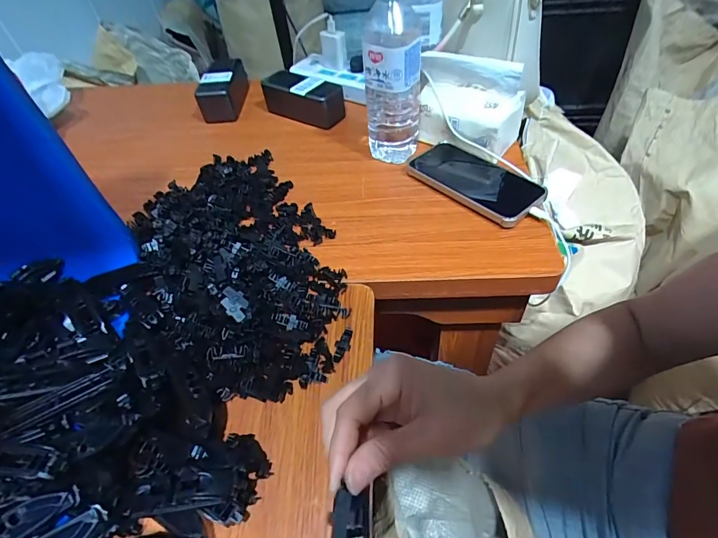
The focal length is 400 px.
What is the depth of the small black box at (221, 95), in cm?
64.9
